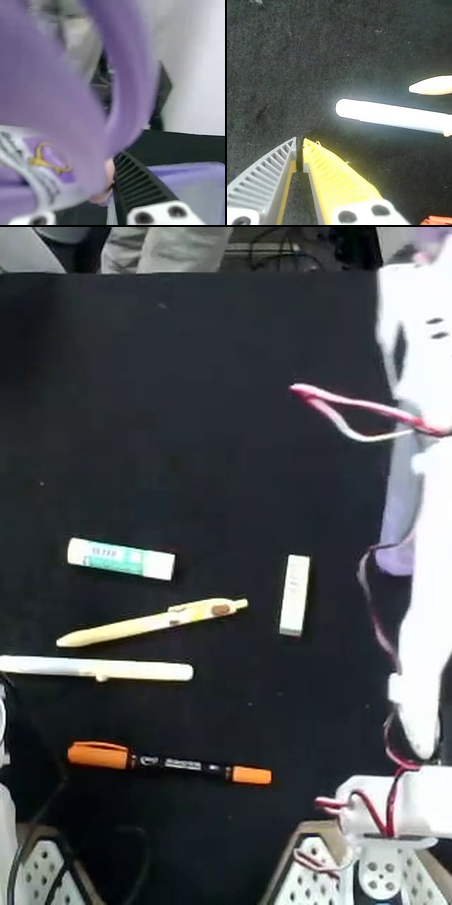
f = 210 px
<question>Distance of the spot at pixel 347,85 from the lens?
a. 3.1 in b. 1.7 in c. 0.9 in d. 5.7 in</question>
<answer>d</answer>
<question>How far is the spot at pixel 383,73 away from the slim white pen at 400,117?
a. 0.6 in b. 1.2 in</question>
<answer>b</answer>
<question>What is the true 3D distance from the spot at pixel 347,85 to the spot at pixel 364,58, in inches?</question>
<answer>0.8 in.</answer>
